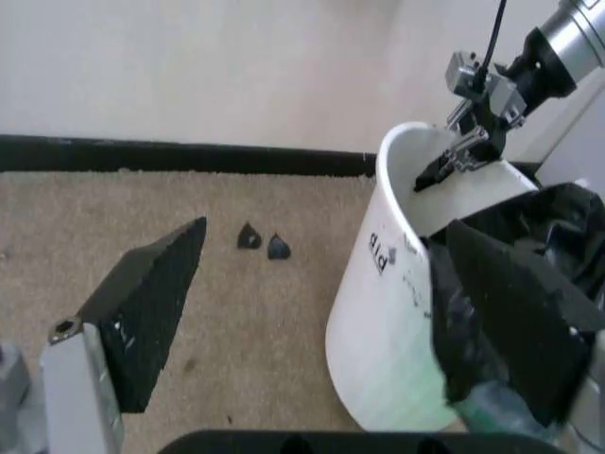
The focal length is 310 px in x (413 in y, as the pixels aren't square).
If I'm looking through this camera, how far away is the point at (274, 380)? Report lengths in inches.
18.3 in
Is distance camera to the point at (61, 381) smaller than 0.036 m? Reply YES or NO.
NO
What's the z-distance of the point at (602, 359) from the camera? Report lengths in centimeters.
6.9 cm
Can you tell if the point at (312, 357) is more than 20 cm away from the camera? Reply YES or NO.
YES
